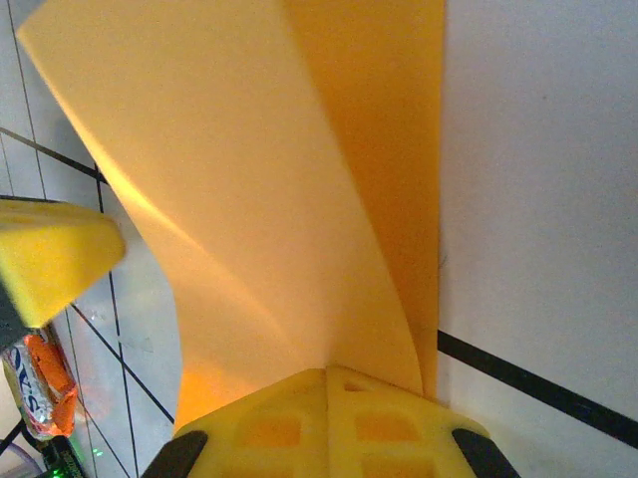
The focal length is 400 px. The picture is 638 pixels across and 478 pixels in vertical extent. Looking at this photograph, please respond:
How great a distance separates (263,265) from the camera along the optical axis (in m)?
0.093

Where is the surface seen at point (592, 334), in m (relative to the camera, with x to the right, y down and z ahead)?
(0.036, 0.012, 0.052)

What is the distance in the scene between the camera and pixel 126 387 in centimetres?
21.3

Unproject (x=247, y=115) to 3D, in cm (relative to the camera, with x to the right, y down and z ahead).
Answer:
(-1.5, -2.7, 8.3)

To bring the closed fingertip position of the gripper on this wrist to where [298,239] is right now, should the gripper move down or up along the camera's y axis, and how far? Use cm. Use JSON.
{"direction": "up", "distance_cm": 3.5}

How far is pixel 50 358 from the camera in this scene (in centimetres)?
30.4

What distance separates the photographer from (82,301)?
0.769 ft

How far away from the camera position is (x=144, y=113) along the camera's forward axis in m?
0.110

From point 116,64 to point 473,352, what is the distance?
117mm

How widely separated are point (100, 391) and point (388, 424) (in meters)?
0.254

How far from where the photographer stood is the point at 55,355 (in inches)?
12.09

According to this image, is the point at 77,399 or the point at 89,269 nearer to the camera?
the point at 89,269

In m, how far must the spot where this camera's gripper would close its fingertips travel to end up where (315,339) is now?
0.014

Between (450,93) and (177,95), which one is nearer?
(450,93)

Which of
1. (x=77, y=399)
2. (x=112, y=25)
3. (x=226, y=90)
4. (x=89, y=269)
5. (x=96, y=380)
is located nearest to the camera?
(x=226, y=90)

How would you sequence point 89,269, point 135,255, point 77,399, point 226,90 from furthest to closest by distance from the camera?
1. point 77,399
2. point 135,255
3. point 89,269
4. point 226,90

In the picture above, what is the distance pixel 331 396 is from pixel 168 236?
0.242 ft

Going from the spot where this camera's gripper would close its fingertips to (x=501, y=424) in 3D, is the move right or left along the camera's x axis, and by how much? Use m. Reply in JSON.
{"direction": "right", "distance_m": 0.028}

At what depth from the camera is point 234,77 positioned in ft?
0.271

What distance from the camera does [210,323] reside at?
11.9 centimetres

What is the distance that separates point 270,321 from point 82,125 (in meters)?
0.102

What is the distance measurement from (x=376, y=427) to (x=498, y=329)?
0.028 meters

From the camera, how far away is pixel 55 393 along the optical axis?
299 millimetres

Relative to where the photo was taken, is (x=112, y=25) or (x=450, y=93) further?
(x=112, y=25)

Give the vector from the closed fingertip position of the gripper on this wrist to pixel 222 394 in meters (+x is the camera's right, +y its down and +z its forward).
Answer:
(-0.033, 0.015, 0.035)

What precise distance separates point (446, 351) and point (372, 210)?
0.091 feet

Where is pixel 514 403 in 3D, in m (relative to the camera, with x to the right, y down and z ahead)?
(0.031, 0.025, 0.062)
